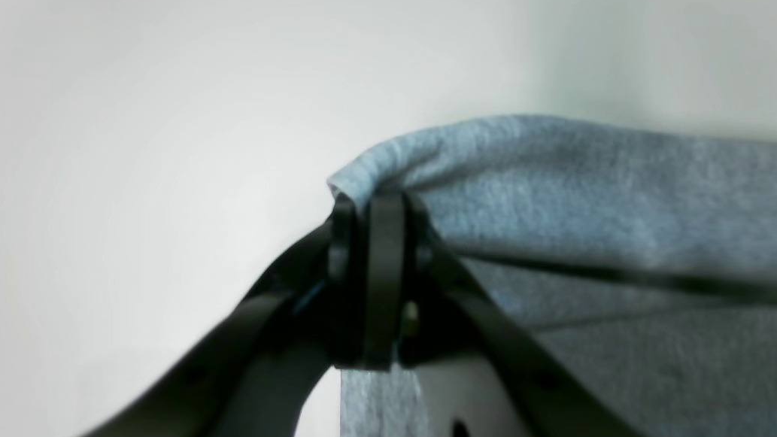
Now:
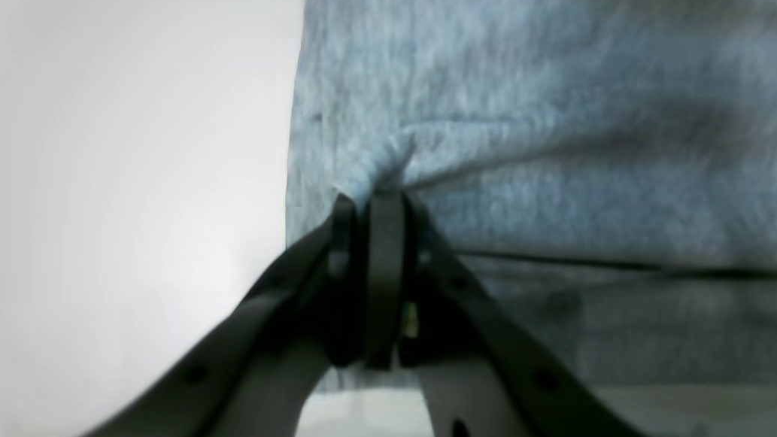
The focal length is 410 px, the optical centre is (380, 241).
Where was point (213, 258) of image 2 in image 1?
out of view
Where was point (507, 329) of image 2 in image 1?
on the gripper
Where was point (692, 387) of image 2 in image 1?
out of view
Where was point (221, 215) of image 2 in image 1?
out of view
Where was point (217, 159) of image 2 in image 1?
out of view
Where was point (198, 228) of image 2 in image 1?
out of view
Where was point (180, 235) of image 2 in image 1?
out of view
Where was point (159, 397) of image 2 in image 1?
on the gripper
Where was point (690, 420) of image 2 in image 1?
out of view
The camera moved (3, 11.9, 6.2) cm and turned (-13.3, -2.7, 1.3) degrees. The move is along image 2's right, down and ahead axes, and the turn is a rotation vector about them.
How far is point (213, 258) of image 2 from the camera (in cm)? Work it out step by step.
In image 1: out of view, so can't triangulate
Depth ≈ 15.2 cm
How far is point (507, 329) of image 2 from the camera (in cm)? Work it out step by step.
In image 1: it moves with the camera, so can't triangulate
Depth ≈ 7.5 cm
